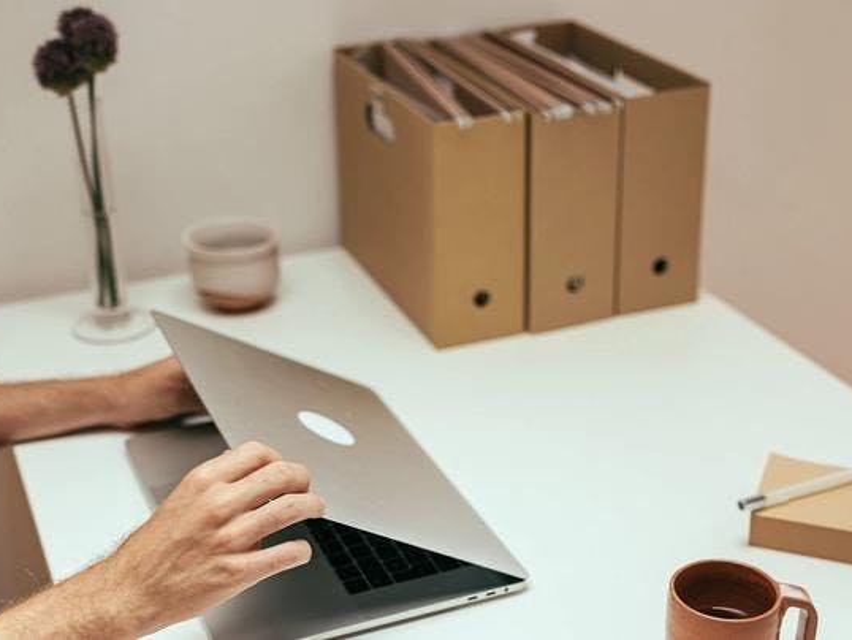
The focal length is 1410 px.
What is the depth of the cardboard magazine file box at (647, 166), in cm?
171.6
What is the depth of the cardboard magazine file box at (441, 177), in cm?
167.3
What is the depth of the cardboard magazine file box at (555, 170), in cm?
168.2
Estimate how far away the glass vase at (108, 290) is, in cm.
173.7
